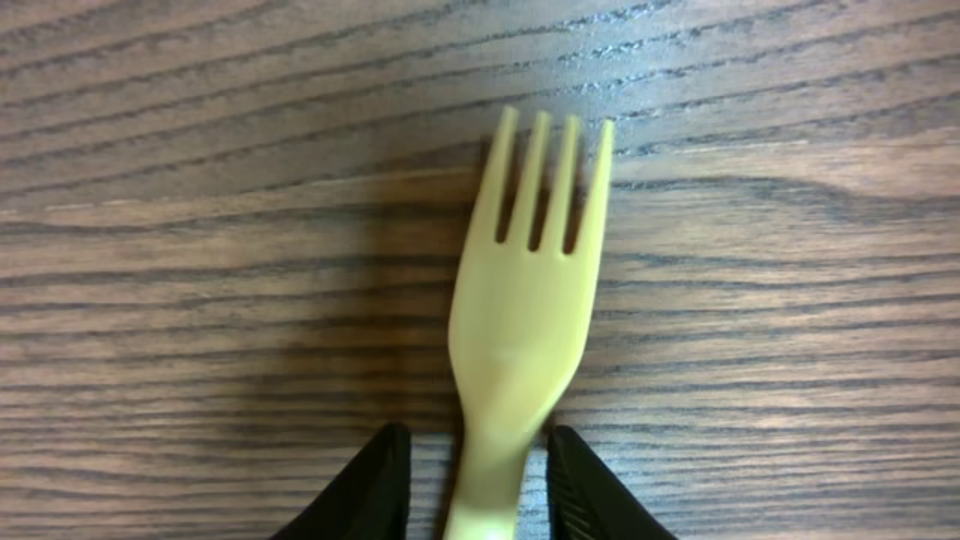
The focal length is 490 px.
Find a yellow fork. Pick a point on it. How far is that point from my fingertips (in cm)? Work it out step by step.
Where the fingertips would meet: pixel (477, 444), depth ≈ 9.5 cm
Yellow fork: pixel (525, 293), depth ≈ 8.8 cm
Ahead = object depth - fingertip depth = 8.8 - 9.5 = -0.7 cm
Right of the fingertips ≈ 0.9 cm
Down from the fingertips ≈ -3.0 cm
Distance = √(ahead² + right² + down²) = √((-0.7)² + 0.9² + (-3.0)²) = 3.2 cm
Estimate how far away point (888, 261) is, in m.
0.092
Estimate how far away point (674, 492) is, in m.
0.104
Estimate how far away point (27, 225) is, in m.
0.095
